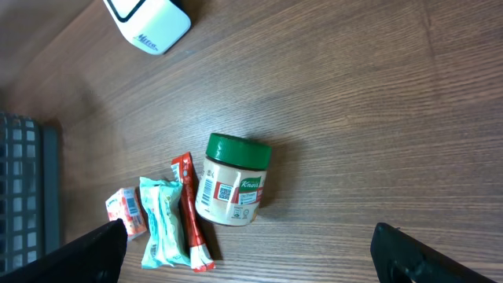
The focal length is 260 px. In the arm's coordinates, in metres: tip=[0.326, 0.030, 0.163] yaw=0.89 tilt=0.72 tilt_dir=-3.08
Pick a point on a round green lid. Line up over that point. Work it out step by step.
Round green lid: at (241, 152)
Spot straight below the gripper: (342, 190)
Offset right in the image ≈ -0.079 m
Offset up in the image ≈ 0.035 m
Image right, in the arm's axes = (cos(yaw), sin(yaw)) = (cos(0.89), sin(0.89)) = (0.629, 0.777)
Image up, in the arm's axes = (-sin(yaw), cos(yaw)) = (-0.777, 0.629)
Move = offset right × image right + offset up × image up = -0.079 × (0.629, 0.777) + 0.035 × (-0.777, 0.629) = (-0.077, -0.039) m
Goal = tip + move = (0.326, 0.030) + (-0.077, -0.039) = (0.249, -0.009) m
Distance to move = √((-0.077)² + (-0.039)²) = 0.086 m
Already lined up (within 0.02 m)? 0.086 ≥ 0.02, so no
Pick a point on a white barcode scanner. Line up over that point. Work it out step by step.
White barcode scanner: at (152, 22)
Spot straight below the gripper: (342, 190)
Offset right in the image ≈ -0.231 m
Offset up in the image ≈ 0.212 m
Image right, in the arm's axes = (cos(yaw), sin(yaw)) = (cos(0.89), sin(0.89)) = (0.629, 0.777)
Image up, in the arm's axes = (-sin(yaw), cos(yaw)) = (-0.777, 0.629)
Move = offset right × image right + offset up × image up = -0.231 × (0.629, 0.777) + 0.212 × (-0.777, 0.629) = (-0.310, -0.046) m
Goal = tip + move = (0.326, 0.030) + (-0.310, -0.046) = (0.016, -0.016) m
Distance to move = √((-0.310)² + (-0.046)²) = 0.313 m
Already lined up (within 0.02 m)? 0.313 ≥ 0.02, so no
